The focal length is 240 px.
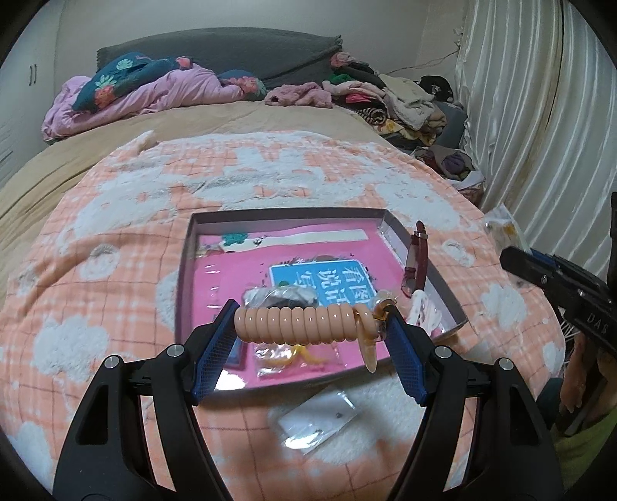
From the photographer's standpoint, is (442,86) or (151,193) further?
(442,86)

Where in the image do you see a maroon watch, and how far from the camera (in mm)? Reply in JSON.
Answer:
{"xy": [417, 262], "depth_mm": 290}

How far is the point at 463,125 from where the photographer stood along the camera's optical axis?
4.763ft

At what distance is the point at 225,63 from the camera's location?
1377mm

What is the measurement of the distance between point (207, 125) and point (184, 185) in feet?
1.755

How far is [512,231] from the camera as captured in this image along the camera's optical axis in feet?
0.411

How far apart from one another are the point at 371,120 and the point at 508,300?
4.865 ft

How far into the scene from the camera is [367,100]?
138.6cm

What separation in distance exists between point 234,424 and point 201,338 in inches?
5.42

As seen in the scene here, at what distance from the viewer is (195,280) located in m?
0.253

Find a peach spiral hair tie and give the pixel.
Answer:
(297, 325)

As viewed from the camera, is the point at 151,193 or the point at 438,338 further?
the point at 151,193

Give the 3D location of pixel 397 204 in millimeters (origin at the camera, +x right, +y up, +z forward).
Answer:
(191, 88, 479)

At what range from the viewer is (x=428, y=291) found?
11.43 inches

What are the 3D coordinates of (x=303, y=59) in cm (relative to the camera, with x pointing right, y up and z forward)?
(-3.8, 153.2, 151.2)

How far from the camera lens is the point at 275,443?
0.484ft

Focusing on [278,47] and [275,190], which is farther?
[278,47]

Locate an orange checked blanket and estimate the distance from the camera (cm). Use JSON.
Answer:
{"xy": [116, 239], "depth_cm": 25.4}

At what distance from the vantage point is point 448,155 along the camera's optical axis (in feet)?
4.491

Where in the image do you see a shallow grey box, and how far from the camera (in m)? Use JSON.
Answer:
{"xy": [184, 270], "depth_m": 0.228}

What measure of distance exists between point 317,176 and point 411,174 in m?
0.311
